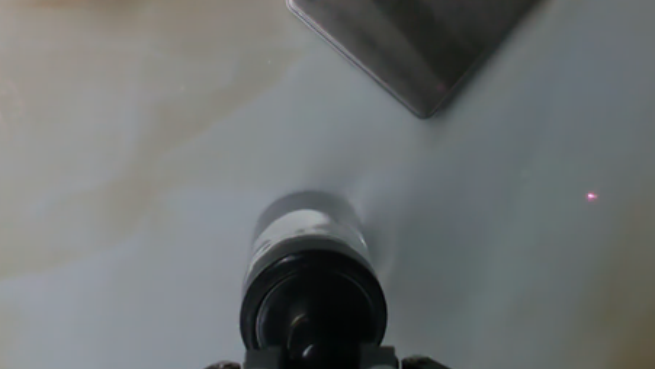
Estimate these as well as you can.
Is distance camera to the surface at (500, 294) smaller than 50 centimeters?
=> yep
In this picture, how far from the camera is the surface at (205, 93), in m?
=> 0.373 meters
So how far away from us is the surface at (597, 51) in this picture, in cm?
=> 37.6 centimeters
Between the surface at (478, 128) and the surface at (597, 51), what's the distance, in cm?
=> 8.0 centimeters
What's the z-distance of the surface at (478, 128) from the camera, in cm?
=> 38.3 centimeters
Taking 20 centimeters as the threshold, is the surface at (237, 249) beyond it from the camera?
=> yep
